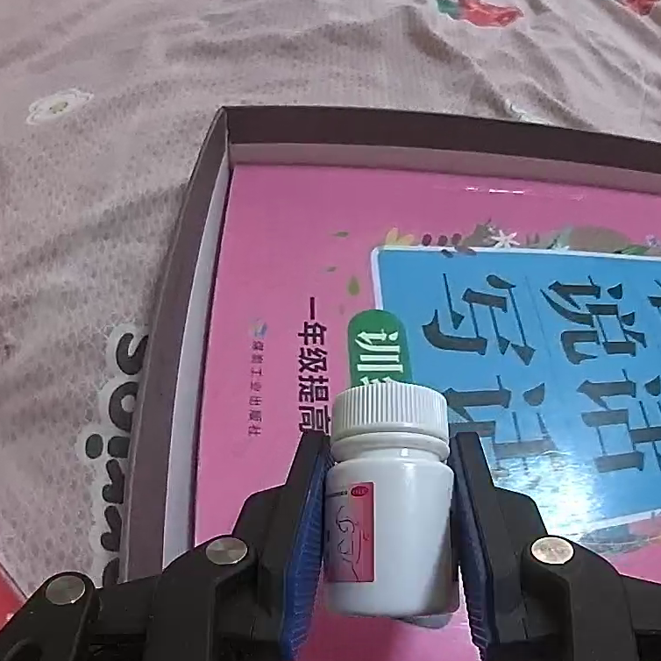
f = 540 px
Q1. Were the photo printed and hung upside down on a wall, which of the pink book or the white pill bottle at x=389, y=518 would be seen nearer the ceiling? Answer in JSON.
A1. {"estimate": "the white pill bottle"}

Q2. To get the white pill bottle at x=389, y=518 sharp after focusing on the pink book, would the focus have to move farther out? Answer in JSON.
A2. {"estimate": "no"}

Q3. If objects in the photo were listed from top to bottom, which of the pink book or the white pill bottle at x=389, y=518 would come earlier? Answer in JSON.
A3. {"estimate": "the pink book"}

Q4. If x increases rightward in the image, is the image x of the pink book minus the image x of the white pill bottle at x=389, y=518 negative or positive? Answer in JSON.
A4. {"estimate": "positive"}

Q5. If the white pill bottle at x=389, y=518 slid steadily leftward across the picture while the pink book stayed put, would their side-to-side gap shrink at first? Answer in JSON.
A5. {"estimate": "no"}

